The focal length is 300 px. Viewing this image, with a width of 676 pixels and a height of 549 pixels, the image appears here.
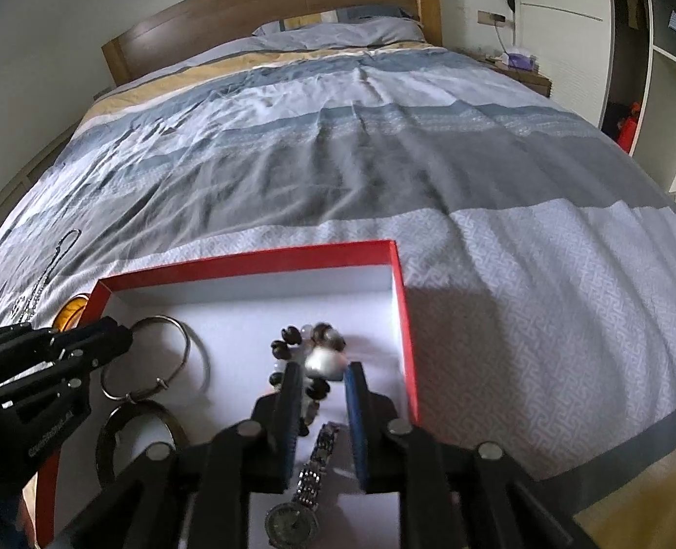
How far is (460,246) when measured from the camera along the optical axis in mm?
184

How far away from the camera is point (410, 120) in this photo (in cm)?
33.1

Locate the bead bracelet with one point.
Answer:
(309, 354)

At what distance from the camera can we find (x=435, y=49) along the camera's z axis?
783 mm

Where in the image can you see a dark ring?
[133,432]

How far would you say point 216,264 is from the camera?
15.8cm

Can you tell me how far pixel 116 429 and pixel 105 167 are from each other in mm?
578

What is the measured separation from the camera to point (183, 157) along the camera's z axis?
372 millimetres

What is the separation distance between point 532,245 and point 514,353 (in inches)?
3.40

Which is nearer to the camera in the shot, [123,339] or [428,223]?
[123,339]

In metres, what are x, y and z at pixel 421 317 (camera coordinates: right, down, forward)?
(0.045, 0.023, 0.155)

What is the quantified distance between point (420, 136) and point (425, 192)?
0.115m

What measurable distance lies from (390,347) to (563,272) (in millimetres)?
129

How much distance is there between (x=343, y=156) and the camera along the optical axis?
0.914 ft

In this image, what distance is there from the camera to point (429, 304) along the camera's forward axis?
16.0 centimetres

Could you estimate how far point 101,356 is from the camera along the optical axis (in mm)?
126

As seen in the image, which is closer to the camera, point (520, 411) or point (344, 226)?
point (520, 411)

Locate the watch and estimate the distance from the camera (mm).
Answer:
(304, 495), 102 mm

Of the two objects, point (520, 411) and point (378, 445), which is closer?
point (378, 445)

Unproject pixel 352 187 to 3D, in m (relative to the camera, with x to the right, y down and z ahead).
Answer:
(0.012, -0.071, 0.238)
